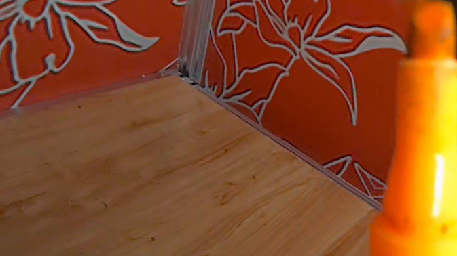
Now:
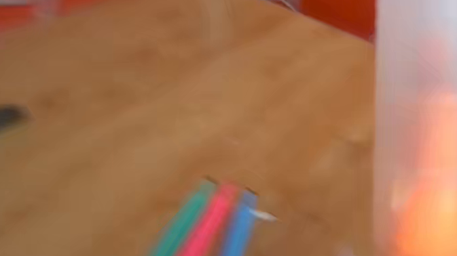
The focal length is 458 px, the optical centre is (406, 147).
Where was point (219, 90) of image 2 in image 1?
[169, 215]
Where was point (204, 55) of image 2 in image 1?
[163, 173]
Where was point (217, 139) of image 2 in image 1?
out of view
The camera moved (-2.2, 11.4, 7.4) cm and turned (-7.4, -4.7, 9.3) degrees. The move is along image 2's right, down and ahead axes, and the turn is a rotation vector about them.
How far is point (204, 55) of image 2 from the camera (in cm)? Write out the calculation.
Same point in image 1: (163, 173)
Lens distortion: small, but non-square pixels can throw off triangulation
Depth by eye ≈ 60.1 cm
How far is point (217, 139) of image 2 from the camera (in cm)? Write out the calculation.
Same point in image 1: out of view, so can't triangulate
Depth by eye ≈ 48.5 cm
